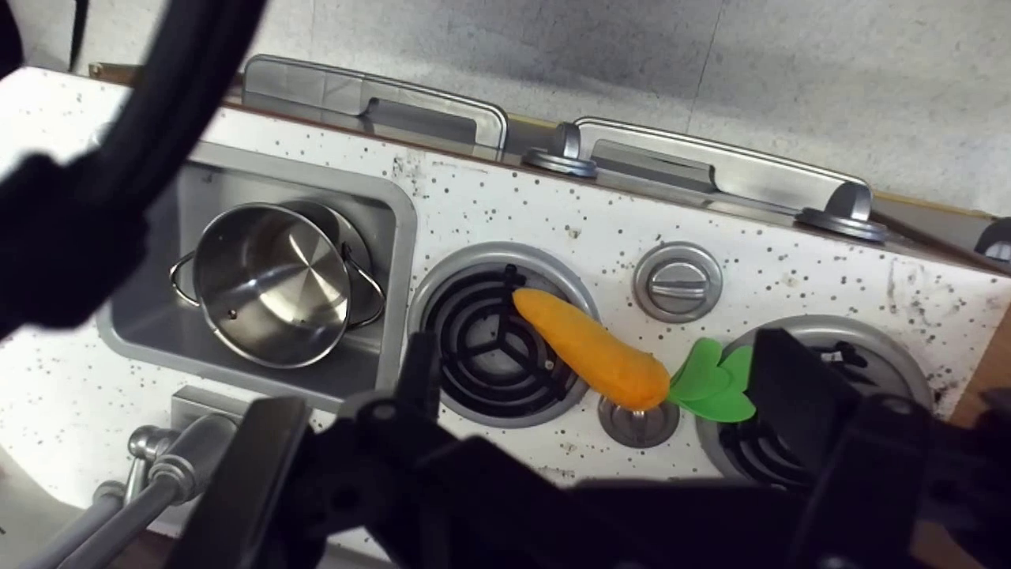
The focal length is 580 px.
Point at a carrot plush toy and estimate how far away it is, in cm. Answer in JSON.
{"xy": [592, 348], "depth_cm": 35.0}
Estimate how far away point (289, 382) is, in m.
0.45
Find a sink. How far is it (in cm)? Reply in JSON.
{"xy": [402, 277], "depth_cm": 40.7}
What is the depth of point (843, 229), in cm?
36.5
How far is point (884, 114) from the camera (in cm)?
83.8
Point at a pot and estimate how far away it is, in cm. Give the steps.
Location: (272, 288)
Opposite edges: (225, 211), (326, 354)
Size in the image = √((326 - 225)² + (354 - 211)²) = 175 px
True size ≈ 12.8 cm
Depth = focal length · true size / size in the image = 580 · 12.8 / 175 = 42.4 cm
